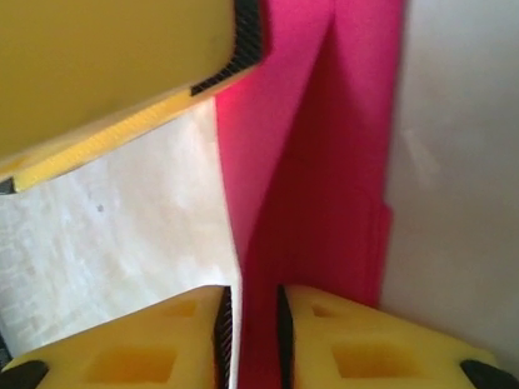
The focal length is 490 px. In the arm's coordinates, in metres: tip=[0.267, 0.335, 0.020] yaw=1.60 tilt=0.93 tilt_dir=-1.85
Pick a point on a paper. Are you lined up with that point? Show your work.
Paper: pixel (353, 130)
Where the gripper would land if it went straight down: (277, 298)
Gap right in the image ≈ 0.015 m
Gap up in the image ≈ 0.036 m
Image right, in the arm's axes = (cos(yaw), sin(yaw)) = (cos(1.60), sin(1.60)) = (-0.029, 1.000)
Image up, in the arm's axes = (-sin(yaw), cos(yaw)) = (-1.000, -0.029)
Move = gap right × image right + gap up × image up = 0.015 × (-0.029, 1.000) + 0.036 × (-1.000, -0.029) = (-0.036, 0.014) m
Goal = tip + move = (0.267, 0.335) + (-0.036, 0.014) = (0.231, 0.349) m
Distance to move = √((-0.036)² + 0.014²) = 0.039 m
Lined up (within 0.02 m)? 0.039 ≥ 0.02, so no
